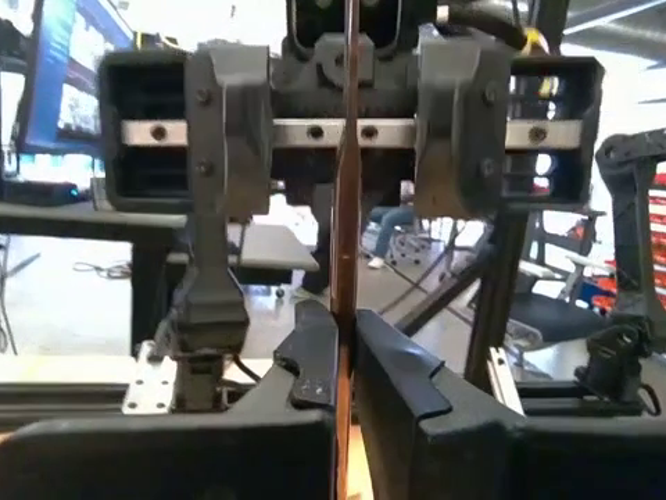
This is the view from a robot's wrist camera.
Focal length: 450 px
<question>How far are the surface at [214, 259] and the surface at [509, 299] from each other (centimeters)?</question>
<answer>Approximately 36.9 cm.</answer>
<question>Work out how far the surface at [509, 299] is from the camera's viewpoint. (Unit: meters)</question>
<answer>Approximately 0.580 m.</answer>
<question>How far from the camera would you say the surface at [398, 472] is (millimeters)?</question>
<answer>Approximately 68 mm.</answer>
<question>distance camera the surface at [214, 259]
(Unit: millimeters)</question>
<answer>Approximately 488 mm.</answer>
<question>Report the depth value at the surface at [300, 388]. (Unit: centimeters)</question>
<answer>Approximately 6.6 cm.</answer>
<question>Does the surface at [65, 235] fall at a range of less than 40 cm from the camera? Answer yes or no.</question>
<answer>No.</answer>
